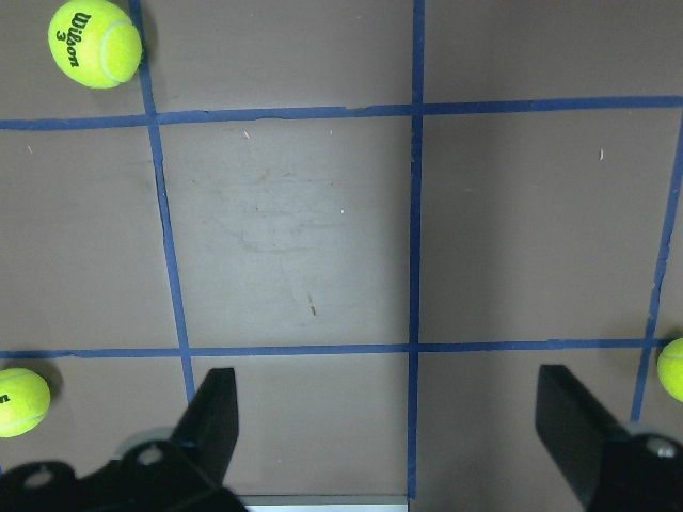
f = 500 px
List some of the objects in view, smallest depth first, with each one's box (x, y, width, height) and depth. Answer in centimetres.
- yellow tennis ball: [48, 0, 94, 89], 37.8 cm
- yellow tennis ball: [0, 368, 50, 69], 49.6 cm

